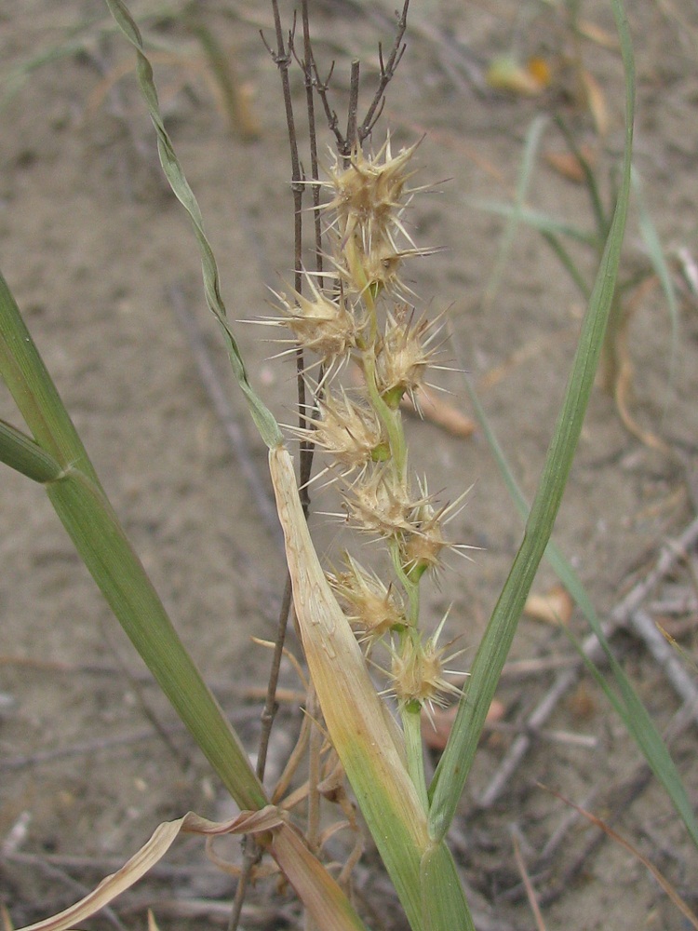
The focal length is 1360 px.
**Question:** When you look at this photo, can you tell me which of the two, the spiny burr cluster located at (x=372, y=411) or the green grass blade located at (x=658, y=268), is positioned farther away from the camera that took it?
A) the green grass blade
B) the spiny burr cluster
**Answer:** A

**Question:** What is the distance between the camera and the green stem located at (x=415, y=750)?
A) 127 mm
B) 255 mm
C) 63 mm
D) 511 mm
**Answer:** A

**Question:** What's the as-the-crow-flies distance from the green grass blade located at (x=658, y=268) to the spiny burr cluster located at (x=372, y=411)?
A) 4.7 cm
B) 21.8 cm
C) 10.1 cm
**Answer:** C

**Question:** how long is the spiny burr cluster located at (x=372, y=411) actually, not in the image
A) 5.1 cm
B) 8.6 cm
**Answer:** A

